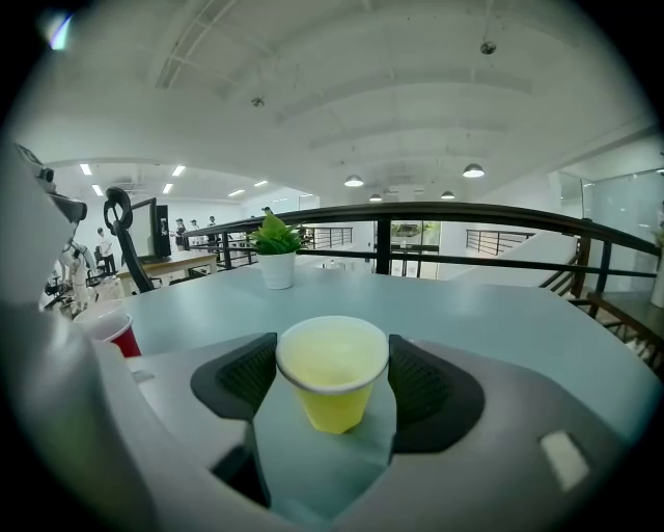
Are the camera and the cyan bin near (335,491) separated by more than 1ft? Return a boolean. Not found.
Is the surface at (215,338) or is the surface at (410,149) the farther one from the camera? The surface at (410,149).
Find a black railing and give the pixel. (467,217)
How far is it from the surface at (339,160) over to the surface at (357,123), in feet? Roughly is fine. Approx. 6ft.
